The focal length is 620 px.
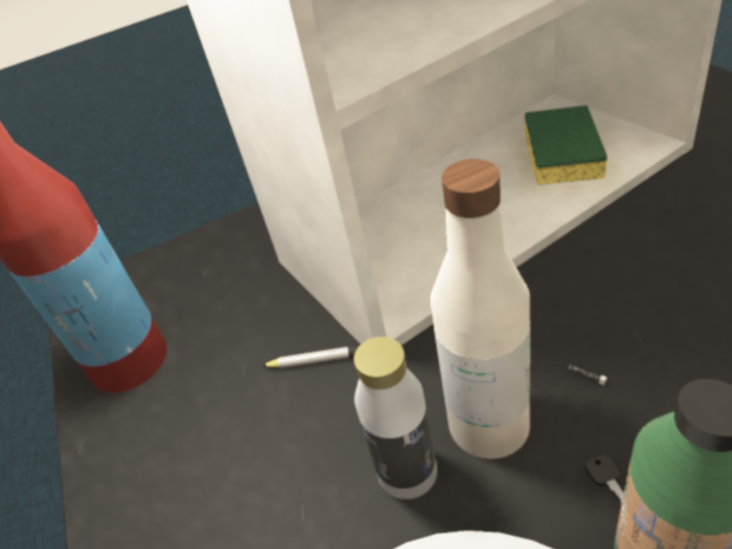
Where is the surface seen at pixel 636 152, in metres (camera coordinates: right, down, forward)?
(0.288, -0.130, 0.671)

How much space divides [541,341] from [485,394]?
0.463 feet

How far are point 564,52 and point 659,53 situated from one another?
0.12m

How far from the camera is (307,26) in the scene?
1.133 ft

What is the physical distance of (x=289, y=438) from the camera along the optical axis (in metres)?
0.50

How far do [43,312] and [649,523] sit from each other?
17.81 inches

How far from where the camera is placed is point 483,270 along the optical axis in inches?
13.89

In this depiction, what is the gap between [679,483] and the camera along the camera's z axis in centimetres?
30.4

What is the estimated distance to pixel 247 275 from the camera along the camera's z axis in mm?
655

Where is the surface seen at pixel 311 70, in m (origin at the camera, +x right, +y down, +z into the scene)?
(-0.032, -0.120, 0.361)

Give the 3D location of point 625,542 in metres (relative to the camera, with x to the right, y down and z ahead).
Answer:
(0.149, 0.154, 0.373)

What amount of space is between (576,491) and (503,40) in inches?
12.45

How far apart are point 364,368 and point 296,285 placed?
0.895 feet

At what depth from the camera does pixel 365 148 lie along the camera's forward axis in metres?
0.65

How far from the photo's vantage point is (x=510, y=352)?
0.39m

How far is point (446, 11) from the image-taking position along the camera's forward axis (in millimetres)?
470

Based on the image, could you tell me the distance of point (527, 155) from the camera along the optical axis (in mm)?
702

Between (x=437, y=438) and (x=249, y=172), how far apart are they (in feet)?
0.95
